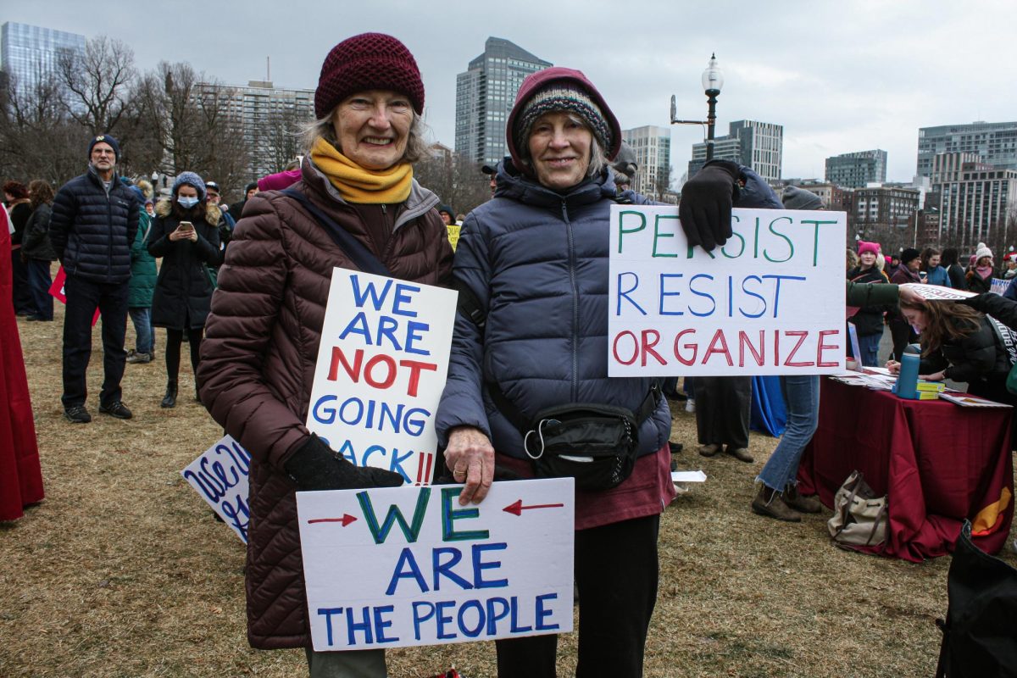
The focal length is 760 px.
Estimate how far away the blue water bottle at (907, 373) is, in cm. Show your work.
Edge pixels: (909, 352), (905, 399)
Actual size ≈ 26.0 cm
Apparent size = √((909 - 905)² + (399 - 352)²) = 47 px
Distance = focal length × actual size / apparent size = 760 × 26.0 / 47 = 420.4 cm
